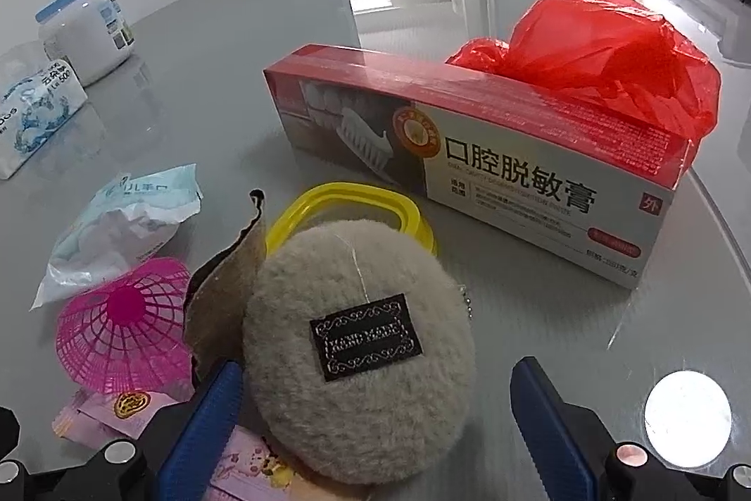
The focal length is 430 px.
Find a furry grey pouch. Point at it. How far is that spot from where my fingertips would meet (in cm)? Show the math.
Where the fingertips would meet: pixel (379, 382), depth ≈ 12.9 cm
Furry grey pouch: pixel (360, 347), depth ≈ 10.5 cm
Forward = object depth - fingertip depth = 10.5 - 12.9 = -2.4 cm
Right of the fingertips ≈ -0.5 cm
Down from the fingertips ≈ -1.6 cm
Total distance = sqrt(forward^2 + right^2 + down^2) = sqrt((-2.4)^2 + (-0.5)^2 + (-1.6)^2) = 2.9 cm
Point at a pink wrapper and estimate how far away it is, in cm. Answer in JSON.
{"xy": [276, 495], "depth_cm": 10.6}
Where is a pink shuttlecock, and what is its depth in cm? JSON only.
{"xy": [124, 339], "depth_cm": 16.9}
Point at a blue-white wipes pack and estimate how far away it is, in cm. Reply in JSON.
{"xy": [121, 227], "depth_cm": 19.1}
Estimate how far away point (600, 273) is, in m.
0.154
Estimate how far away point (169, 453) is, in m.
0.073
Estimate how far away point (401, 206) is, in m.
0.176
